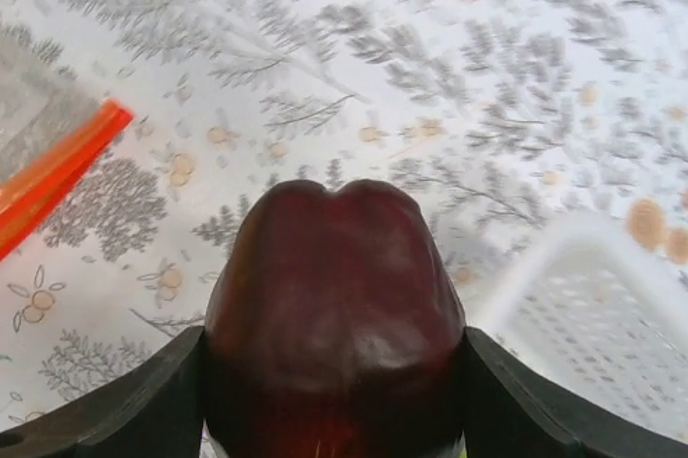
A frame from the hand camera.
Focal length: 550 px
**If every pixel's x were replaced by width minus x, which side would the basket at pixel (649, 348) land on, right or left? Answer in JSON.**
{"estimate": "left"}

**Suppose two copies of the basket at pixel (649, 348) slid sideways at the same speed in opposite directions. Which way, left or right, is the one that exits the photo last going? Answer in JSON.**
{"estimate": "left"}

